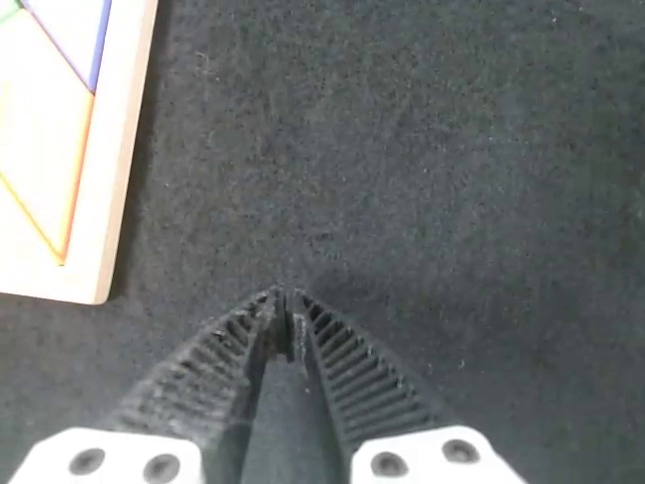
What distance is pixel (496, 69) from the camera at, in centimeters? Format: JSON
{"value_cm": 14.9}
Can you estimate how far pixel (496, 69) is from pixel (493, 67), in centimeters? Format: JSON
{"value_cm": 0.1}
Estimate, in the real 3D scene, the distance from pixel (136, 353) to pixel (399, 444). Answer in centimeters. Format: JSON
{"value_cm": 10.2}
From where the camera stands, is pixel (194, 412) or pixel (493, 67) closer? Format: JSON
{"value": "pixel (194, 412)"}
